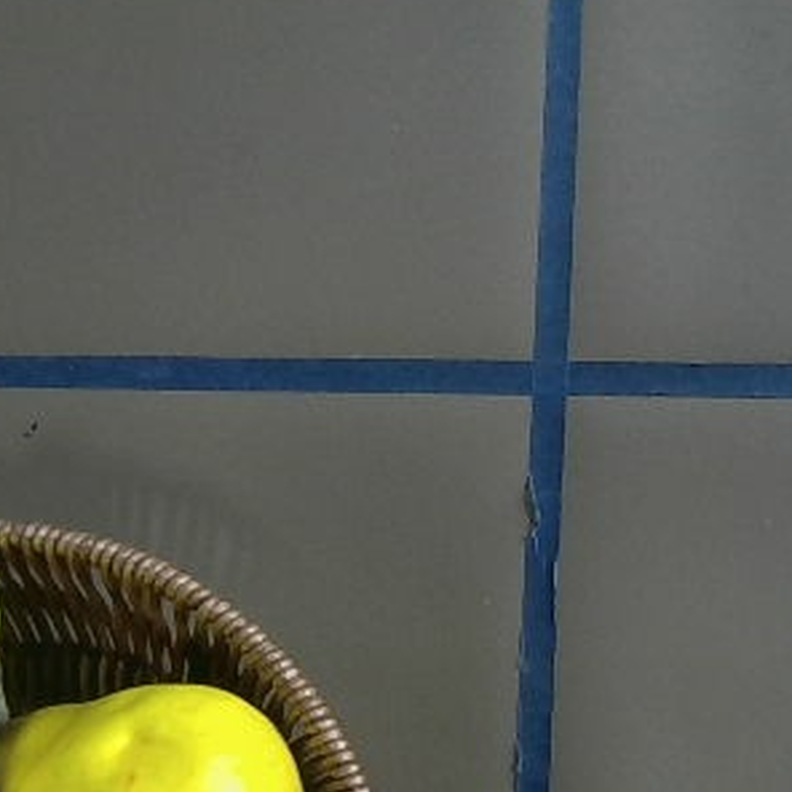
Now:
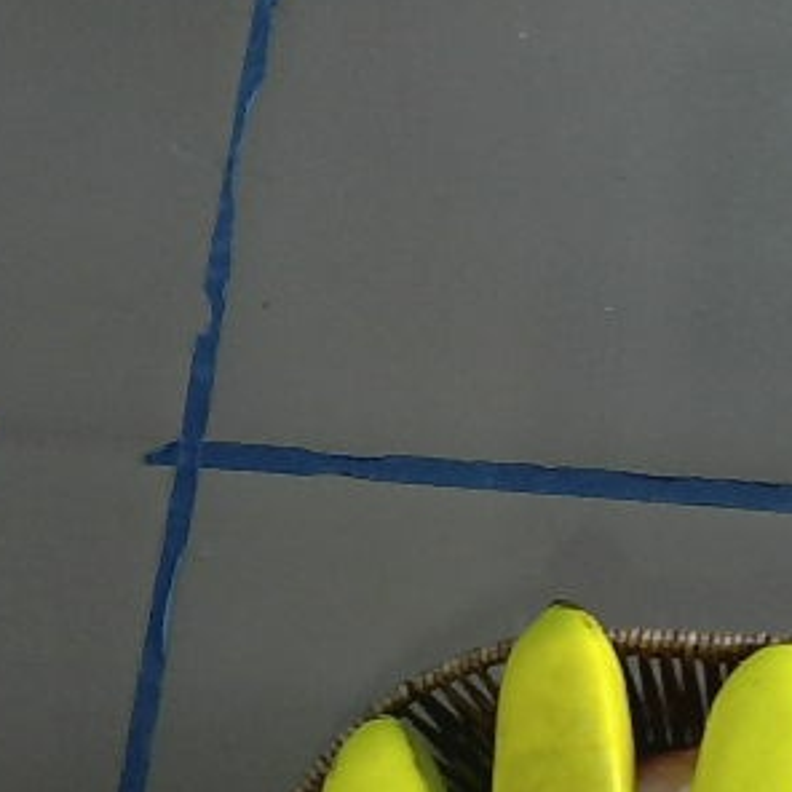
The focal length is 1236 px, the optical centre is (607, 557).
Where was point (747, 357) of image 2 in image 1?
out of view
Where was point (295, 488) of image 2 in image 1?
out of view
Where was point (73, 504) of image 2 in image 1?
out of view
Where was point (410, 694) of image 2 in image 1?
out of view
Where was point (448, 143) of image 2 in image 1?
out of view
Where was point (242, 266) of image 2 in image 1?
out of view
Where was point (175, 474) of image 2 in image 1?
out of view
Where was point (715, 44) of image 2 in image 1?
out of view
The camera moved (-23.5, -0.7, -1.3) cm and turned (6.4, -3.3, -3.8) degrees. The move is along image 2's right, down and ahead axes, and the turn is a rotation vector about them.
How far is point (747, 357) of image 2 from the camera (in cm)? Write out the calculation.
Match in image 1: out of view, so can't triangulate
Estimated depth ~ 41.9 cm
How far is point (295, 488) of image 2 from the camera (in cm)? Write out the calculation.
Match in image 1: out of view, so can't triangulate
Estimated depth ~ 44.1 cm
